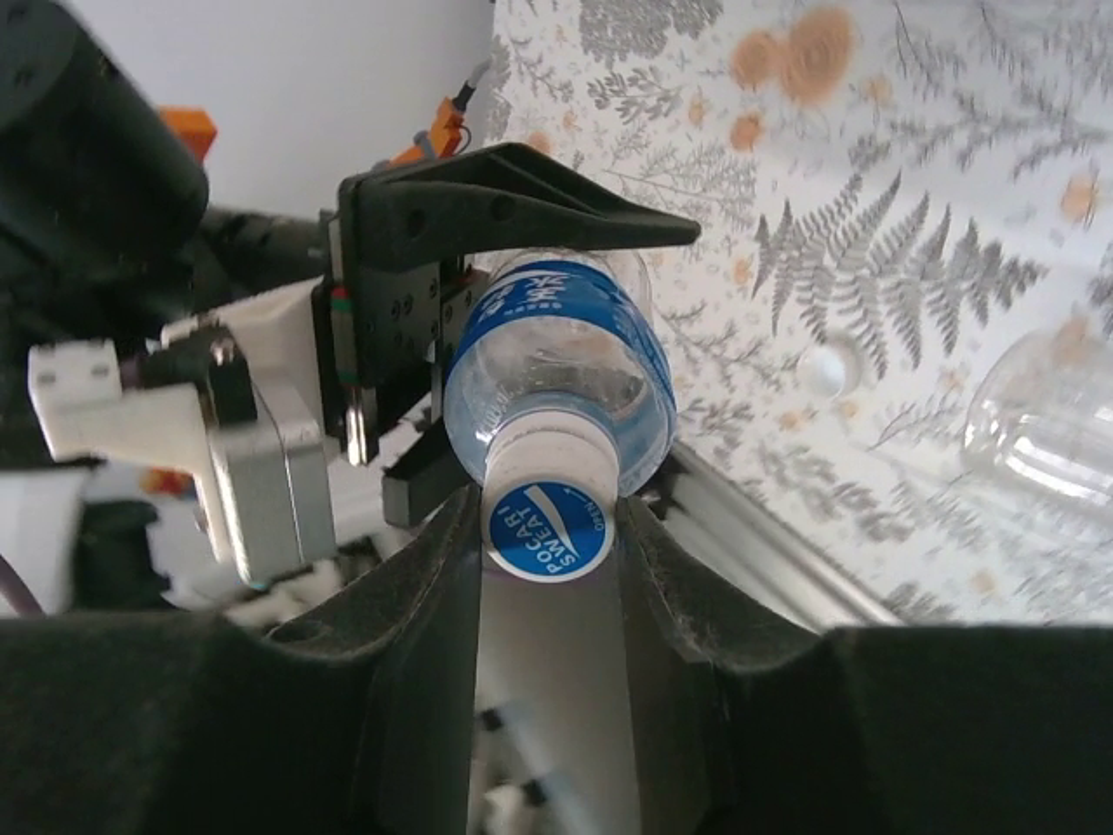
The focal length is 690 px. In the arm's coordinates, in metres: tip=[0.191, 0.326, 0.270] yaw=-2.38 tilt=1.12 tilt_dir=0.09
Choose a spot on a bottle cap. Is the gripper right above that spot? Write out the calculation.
Bottle cap: pixel (550, 519)
Where the gripper would land: (1084, 375)
Error right in the image ≈ 0.007 m (measured parallel to the ground, though from here the point appears left of the landing spot)
Error up in the image ≈ 0.000 m
Image right, in the arm's axes = (cos(yaw), sin(yaw)) = (cos(-2.38), sin(-2.38)) = (-0.724, -0.690)
Image up, in the arm's axes = (-sin(yaw), cos(yaw)) = (0.690, -0.724)
Move = error right · image right + error up · image up = 0.007 · (-0.724, -0.690) + 0.000 · (0.690, -0.724) = (-0.005, -0.005) m
Target = tip + move = (0.191, 0.326) + (-0.005, -0.005) = (0.186, 0.321) m
Distance to move = √((-0.005)² + (-0.005)²) = 0.007 m
Lined up (within 0.02 m)? 0.007 < 0.02, so yes
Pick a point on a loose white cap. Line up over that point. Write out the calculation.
Loose white cap: pixel (826, 369)
Where the gripper would land: (1084, 375)
Error right in the image ≈ -0.123 m
Error up in the image ≈ -0.020 m
Image right, in the arm's axes = (cos(yaw), sin(yaw)) = (cos(-2.38), sin(-2.38)) = (-0.724, -0.690)
Image up, in the arm's axes = (-sin(yaw), cos(yaw)) = (0.690, -0.724)
Move = error right · image right + error up · image up = -0.123 · (-0.724, -0.690) + (-0.020) · (0.690, -0.724) = (0.075, 0.099) m
Target = tip + move = (0.191, 0.326) + (0.075, 0.099) = (0.266, 0.425) m
Distance to move = √(0.075² + 0.099²) = 0.124 m
Lined up before the move (within 0.02 m)? 0.124 ≥ 0.02, so no
